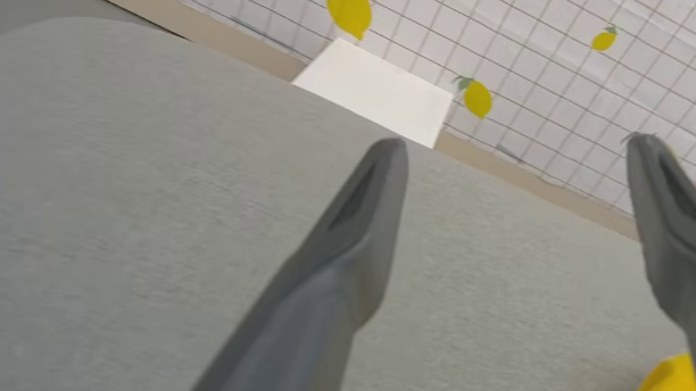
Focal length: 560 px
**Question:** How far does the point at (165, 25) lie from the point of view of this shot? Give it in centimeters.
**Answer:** 105.2

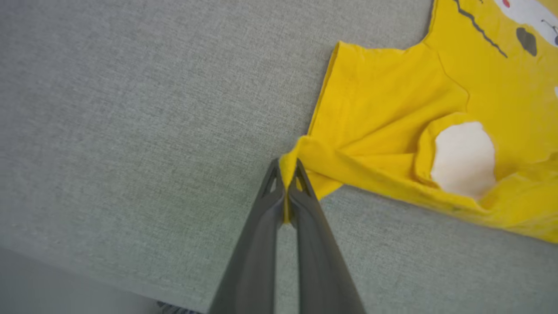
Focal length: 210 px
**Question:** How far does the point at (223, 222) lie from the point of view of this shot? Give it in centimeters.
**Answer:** 11.7

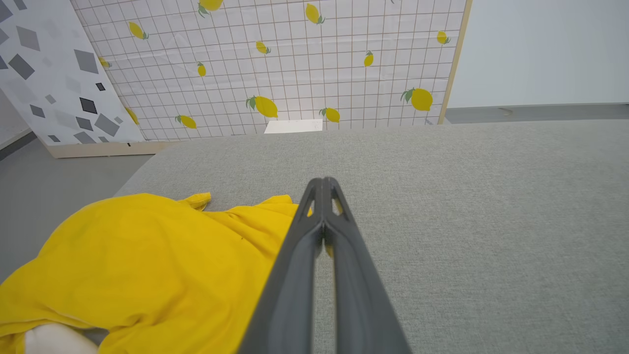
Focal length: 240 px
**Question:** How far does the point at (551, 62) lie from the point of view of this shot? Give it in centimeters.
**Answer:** 97.0

